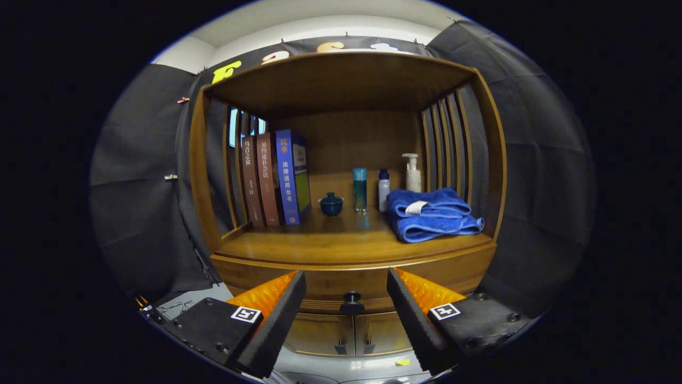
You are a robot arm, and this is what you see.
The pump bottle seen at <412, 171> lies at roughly 46.5 cm from the camera.
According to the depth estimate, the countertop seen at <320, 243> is 31.1 cm from the camera.
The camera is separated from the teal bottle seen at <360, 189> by 47.4 cm.
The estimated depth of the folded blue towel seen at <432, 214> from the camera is 27.8 cm.
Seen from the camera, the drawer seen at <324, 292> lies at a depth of 23.3 cm.
